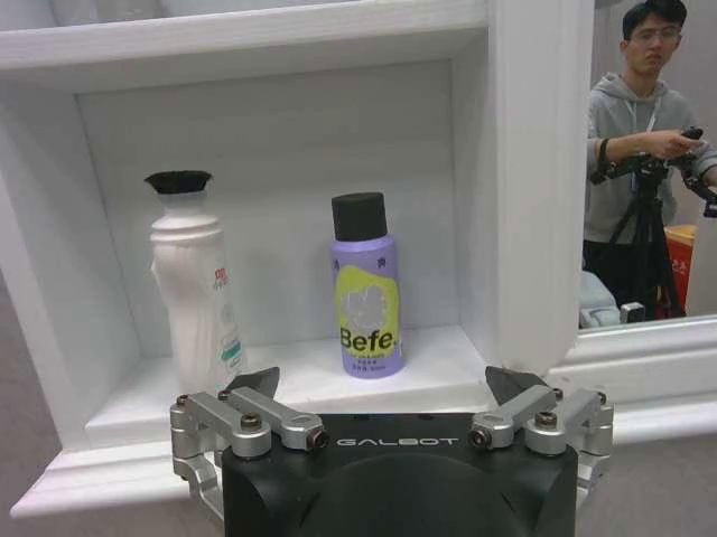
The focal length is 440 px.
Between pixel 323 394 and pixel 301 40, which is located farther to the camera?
pixel 323 394

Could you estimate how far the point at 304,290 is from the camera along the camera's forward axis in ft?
1.175

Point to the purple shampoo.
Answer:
[366,286]

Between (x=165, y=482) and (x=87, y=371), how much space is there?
9.0cm

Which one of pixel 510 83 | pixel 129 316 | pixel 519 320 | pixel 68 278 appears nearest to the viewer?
pixel 510 83

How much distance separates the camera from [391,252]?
0.286 m

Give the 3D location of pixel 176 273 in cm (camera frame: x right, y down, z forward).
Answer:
(-10.3, -0.1, 24.5)

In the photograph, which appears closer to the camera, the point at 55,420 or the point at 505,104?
the point at 505,104

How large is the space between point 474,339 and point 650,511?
0.314 meters

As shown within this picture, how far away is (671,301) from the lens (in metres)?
1.483

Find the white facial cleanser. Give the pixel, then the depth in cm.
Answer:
[196,281], 25.0 cm

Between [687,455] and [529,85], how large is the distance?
1.358 feet

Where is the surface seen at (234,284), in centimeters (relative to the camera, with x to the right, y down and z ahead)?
(-10.1, 0.8, 35.4)

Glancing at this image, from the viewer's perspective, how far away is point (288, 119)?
32.1cm

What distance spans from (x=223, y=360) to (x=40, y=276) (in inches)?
4.49

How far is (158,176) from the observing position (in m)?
0.238

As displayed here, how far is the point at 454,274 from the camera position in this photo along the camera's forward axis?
357mm

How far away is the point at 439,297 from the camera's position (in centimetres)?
36.2

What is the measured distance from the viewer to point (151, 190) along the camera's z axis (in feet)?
1.082
